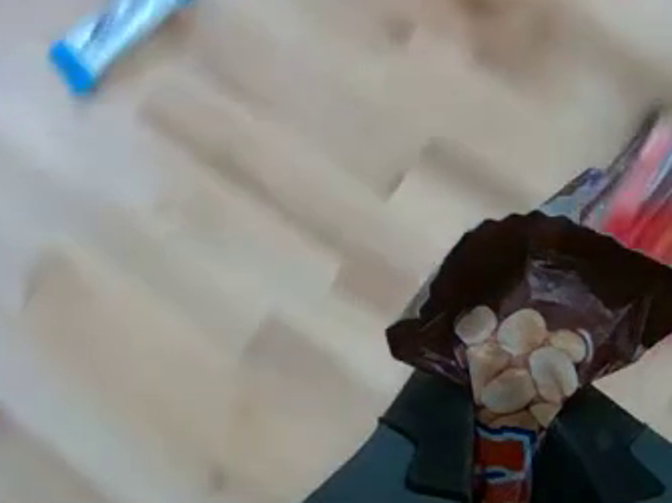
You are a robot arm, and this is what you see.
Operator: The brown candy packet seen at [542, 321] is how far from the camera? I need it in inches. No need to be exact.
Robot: 3 inches
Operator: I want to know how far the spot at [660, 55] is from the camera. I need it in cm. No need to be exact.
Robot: 34 centimetres
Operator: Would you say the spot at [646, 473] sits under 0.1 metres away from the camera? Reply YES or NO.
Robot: YES
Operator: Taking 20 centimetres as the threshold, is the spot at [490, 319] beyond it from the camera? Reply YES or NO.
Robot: NO
